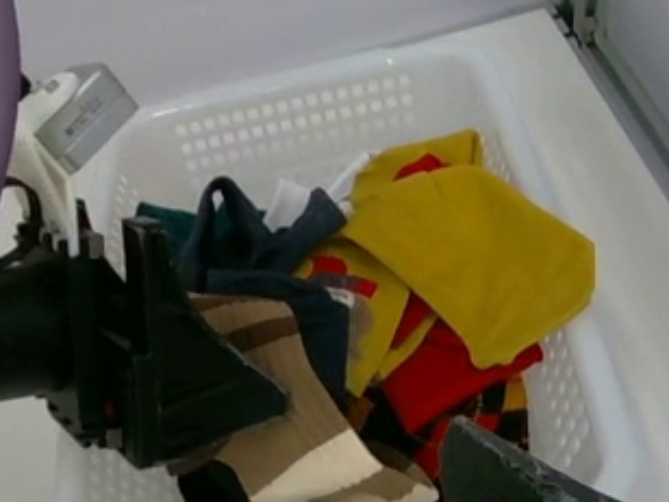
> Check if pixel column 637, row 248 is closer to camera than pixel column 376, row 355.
No.
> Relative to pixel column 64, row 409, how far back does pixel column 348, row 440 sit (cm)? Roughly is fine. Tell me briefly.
Around 5 centimetres, I think.
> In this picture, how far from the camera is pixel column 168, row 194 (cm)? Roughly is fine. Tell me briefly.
About 61 centimetres.
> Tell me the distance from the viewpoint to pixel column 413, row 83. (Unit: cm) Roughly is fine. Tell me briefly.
Maybe 60 centimetres.
